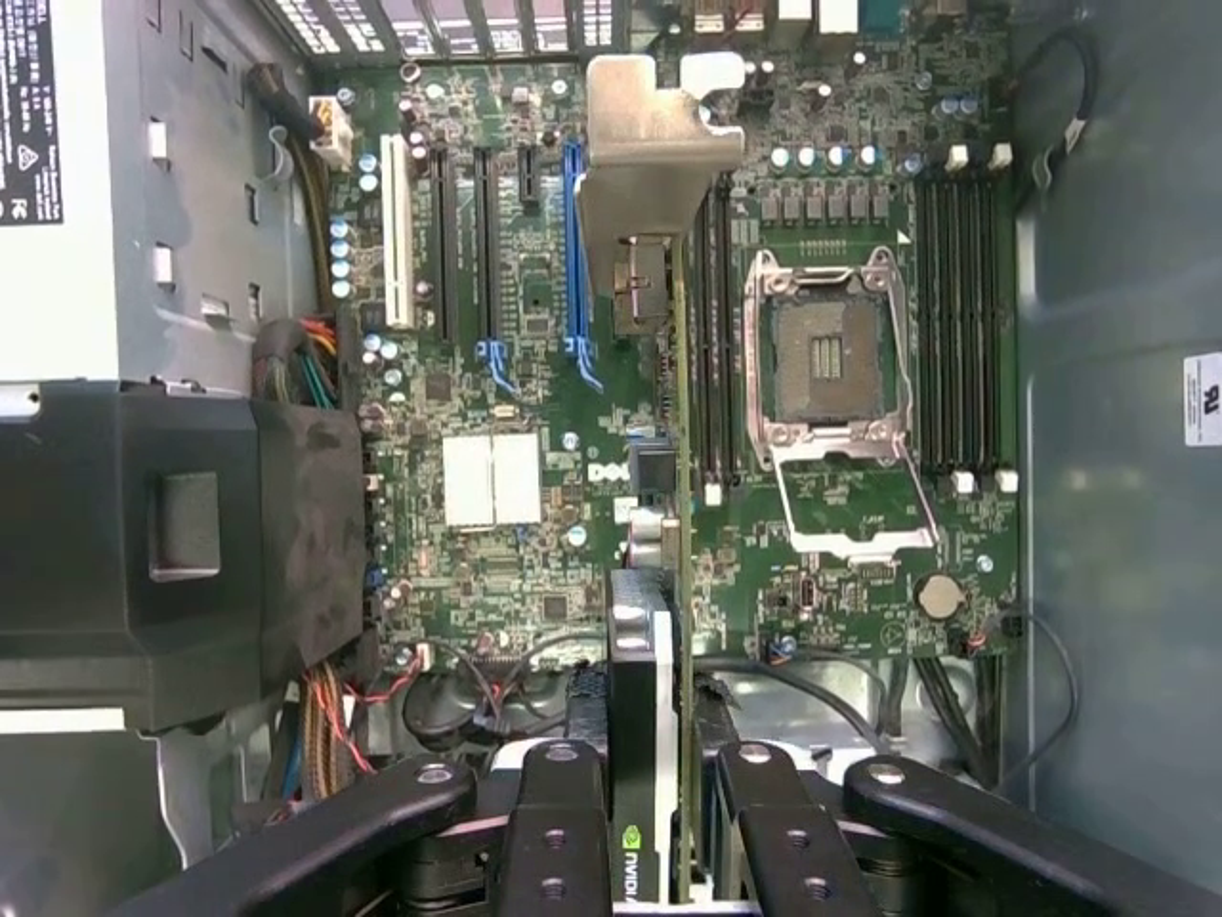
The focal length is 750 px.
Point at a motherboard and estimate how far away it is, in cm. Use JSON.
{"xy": [499, 480], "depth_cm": 34.9}
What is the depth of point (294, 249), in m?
0.33
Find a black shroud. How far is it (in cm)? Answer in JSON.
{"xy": [174, 537], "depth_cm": 22.2}
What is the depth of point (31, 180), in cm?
20.6
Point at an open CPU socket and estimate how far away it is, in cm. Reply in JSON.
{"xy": [825, 383], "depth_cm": 35.1}
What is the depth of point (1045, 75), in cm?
32.2
